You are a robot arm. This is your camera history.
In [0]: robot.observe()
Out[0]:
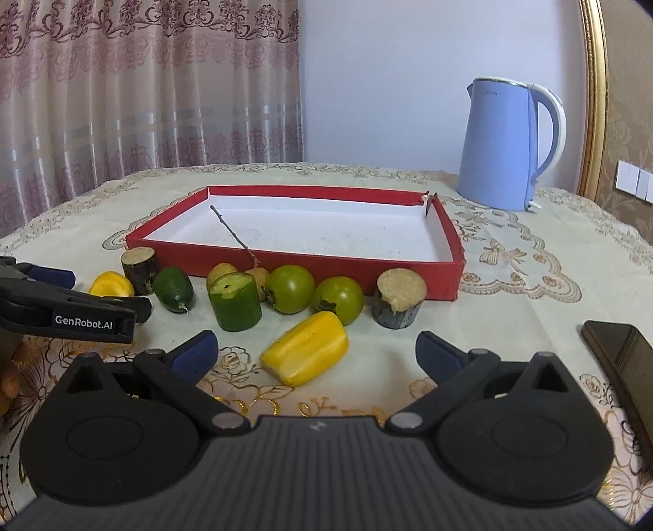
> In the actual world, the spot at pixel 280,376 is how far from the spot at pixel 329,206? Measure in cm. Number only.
28.6
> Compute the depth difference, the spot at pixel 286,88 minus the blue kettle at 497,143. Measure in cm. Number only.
88.9
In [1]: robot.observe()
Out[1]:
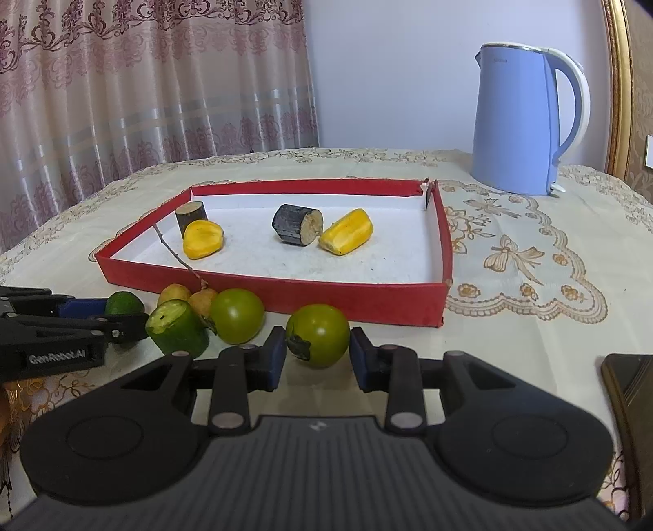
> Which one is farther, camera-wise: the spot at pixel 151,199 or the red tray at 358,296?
spot at pixel 151,199
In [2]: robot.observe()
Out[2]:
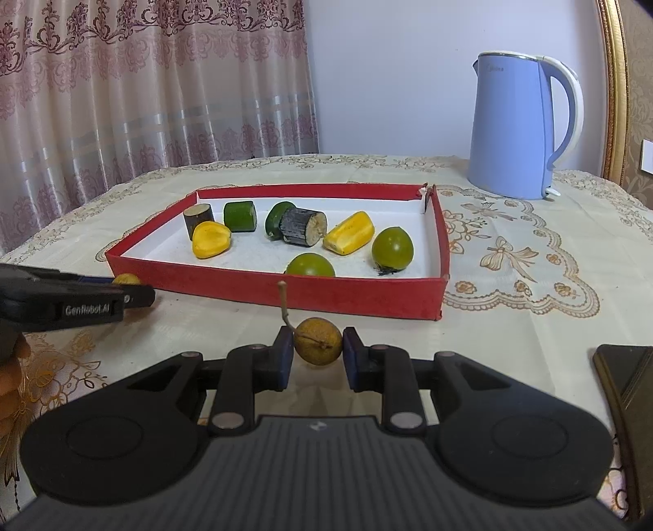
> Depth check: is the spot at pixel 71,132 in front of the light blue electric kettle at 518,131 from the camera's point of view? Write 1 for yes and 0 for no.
0
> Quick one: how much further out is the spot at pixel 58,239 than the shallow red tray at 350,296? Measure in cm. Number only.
23.2
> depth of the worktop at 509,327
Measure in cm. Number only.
18.0
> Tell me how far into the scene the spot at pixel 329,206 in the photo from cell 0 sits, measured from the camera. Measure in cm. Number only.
40.5
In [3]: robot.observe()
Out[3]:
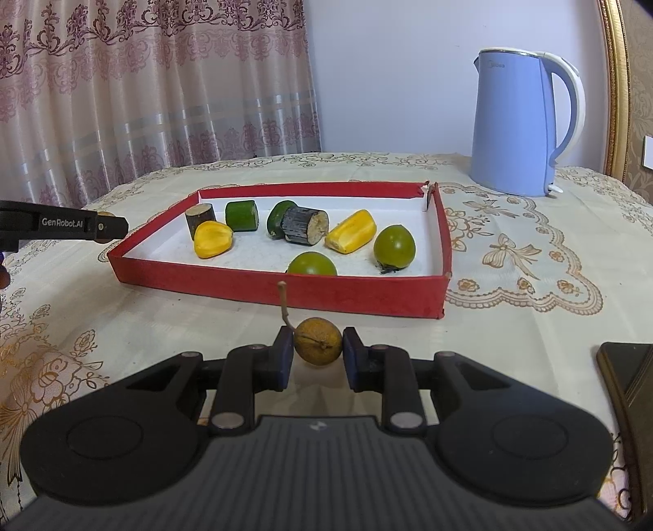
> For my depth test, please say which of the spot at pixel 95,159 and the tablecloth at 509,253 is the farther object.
spot at pixel 95,159
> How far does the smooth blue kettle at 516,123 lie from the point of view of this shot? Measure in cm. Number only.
35.2
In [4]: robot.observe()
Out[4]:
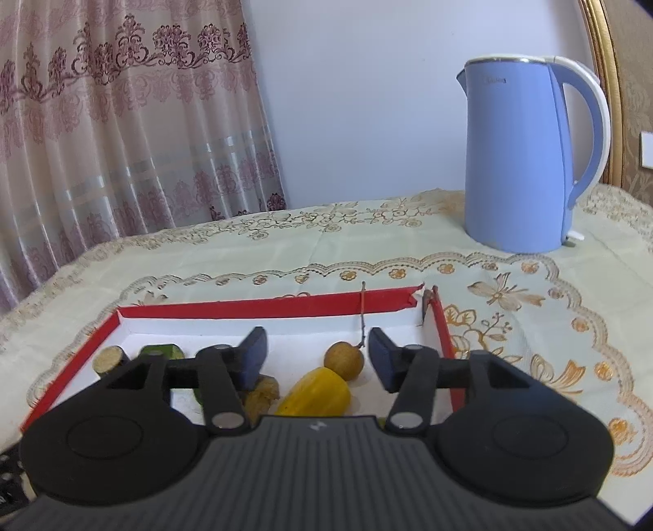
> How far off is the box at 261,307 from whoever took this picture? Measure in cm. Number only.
25.5
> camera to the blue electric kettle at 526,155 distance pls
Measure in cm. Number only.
26.6
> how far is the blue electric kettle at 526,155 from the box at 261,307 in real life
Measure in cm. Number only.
32.0
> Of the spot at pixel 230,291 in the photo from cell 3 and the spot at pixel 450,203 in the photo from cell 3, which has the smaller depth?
spot at pixel 230,291 in the photo from cell 3
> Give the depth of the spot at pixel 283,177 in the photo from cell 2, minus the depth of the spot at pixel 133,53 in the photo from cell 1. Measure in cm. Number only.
-17.2
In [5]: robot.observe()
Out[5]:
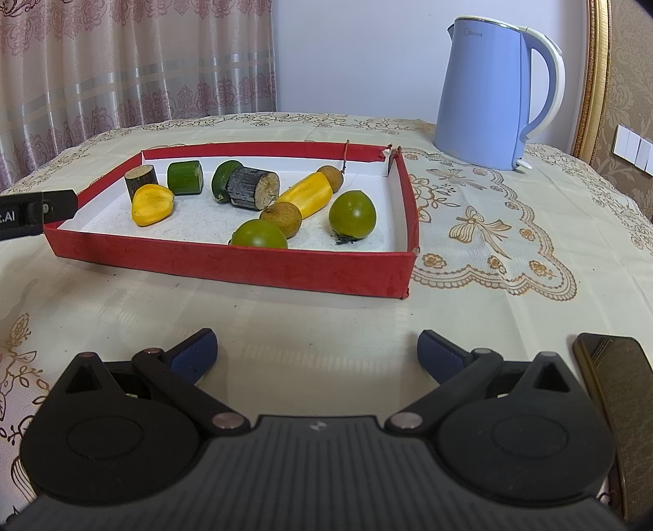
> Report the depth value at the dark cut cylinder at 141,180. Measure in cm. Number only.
26.1
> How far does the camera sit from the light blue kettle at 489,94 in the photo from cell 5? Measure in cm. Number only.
33.8
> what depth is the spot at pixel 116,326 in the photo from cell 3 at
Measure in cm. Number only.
21.6
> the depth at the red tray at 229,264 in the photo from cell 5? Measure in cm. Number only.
17.8
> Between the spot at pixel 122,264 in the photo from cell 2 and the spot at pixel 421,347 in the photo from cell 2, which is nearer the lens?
spot at pixel 421,347 in the photo from cell 2
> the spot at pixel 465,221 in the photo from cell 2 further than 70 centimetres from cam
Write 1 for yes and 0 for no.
0
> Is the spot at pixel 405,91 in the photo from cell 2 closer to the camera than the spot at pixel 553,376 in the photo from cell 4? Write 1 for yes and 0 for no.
0
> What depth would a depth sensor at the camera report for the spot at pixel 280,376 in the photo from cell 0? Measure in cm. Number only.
15.4
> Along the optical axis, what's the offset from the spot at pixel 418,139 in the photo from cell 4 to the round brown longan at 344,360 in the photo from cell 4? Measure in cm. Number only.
-81.3
